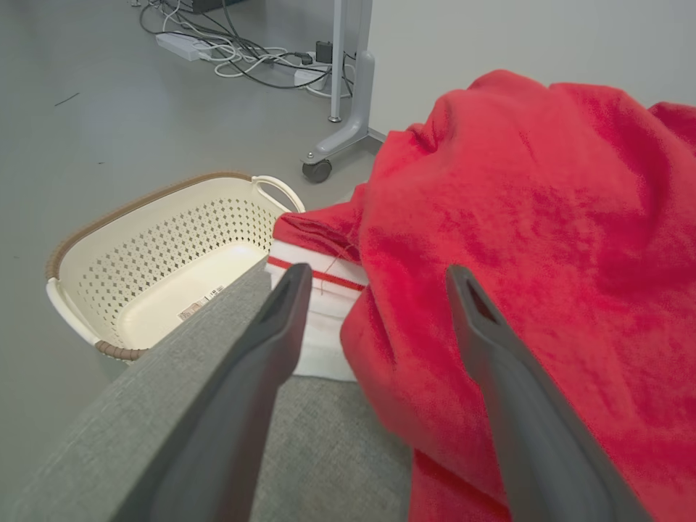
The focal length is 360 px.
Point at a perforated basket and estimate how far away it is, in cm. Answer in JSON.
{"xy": [167, 267], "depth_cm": 56.1}
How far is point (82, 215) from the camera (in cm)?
66.0
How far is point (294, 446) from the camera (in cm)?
14.2
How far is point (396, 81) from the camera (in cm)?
76.3
